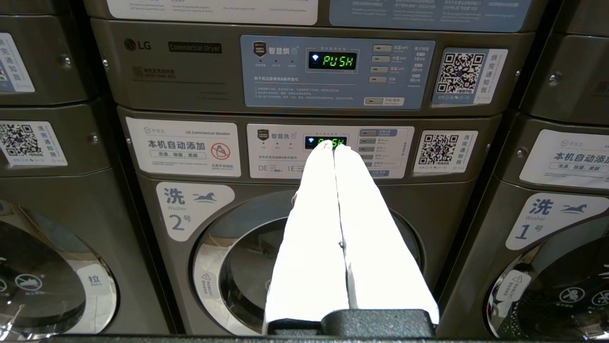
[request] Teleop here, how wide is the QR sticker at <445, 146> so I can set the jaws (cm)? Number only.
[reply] 9.8
